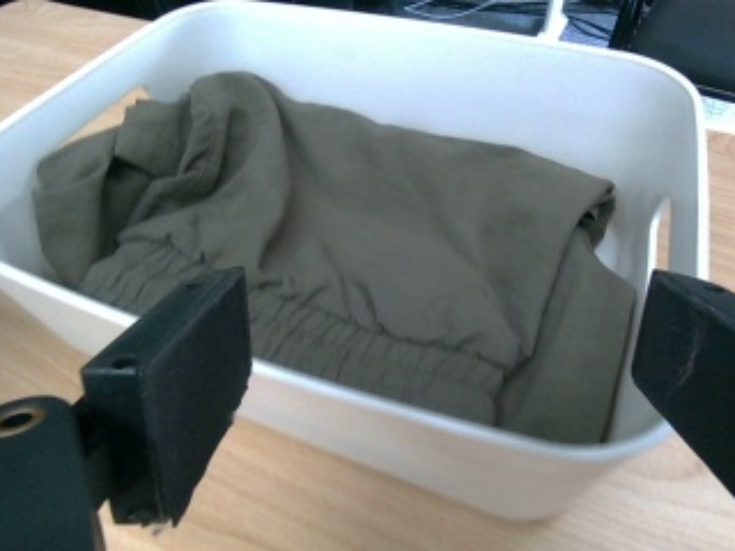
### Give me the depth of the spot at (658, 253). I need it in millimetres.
263 millimetres

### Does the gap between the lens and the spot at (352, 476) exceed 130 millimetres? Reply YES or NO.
YES

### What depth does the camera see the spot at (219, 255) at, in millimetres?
225 millimetres

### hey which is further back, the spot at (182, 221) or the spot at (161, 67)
the spot at (161, 67)

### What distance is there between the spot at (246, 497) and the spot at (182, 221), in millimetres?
125 millimetres

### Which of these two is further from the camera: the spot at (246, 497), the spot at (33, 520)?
the spot at (246, 497)

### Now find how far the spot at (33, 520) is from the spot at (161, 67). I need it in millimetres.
282 millimetres

